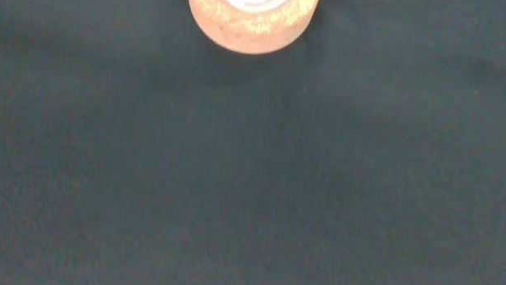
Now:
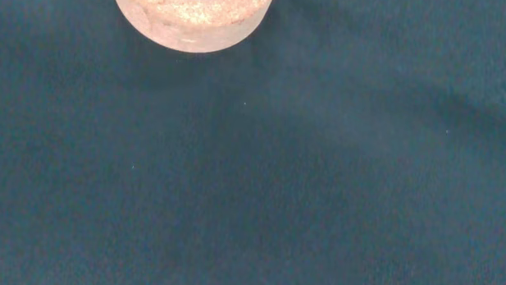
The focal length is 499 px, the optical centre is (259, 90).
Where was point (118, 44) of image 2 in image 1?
[202, 54]
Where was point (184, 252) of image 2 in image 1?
[271, 206]
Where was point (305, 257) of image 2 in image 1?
[364, 203]
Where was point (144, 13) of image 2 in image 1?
[220, 30]
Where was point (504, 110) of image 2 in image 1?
out of view
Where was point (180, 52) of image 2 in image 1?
[248, 55]
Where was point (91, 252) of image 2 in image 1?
[204, 210]
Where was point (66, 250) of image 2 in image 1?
[186, 210]
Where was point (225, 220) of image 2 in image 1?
[299, 180]
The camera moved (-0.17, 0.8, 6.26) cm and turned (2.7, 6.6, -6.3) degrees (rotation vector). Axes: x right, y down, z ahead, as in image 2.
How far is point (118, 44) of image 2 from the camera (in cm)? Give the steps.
In image 1: (202, 54)
Lens distortion: small
With the camera's turn undone = (202, 54) rotated by (-2.7, -6.6, 6.3) degrees = (146, 68)
Parallax in x = 146 - 118 = 28 px
Pixels from centre = 146 - 259 = -113 px
Depth = (focal length · move right - pixels from centre · move ahead) / parallax = (499 · (-0.17) - (-113) · 6.26) / 28 = (-84.83 - (-707.38)) / 28 = 622.55 / 28 = 22.2 cm
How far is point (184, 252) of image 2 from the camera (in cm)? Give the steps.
In image 1: (271, 206)
Lens distortion: small
With the camera's turn undone = (271, 206) rotated by (-2.7, -6.6, 6.3) degrees = (199, 229)
Parallax in y = 229 - 252 = -23 px
Pixels from centre = 229 - 90 = 139 px
Depth = (focal length · move down - pixels from centre · move ahead) / parallax = (499 · 0.8 - 139 · 6.26) / (-23) = (399.2 - 870.14) / (-23) = -470.94 / (-23) = 20.5 cm
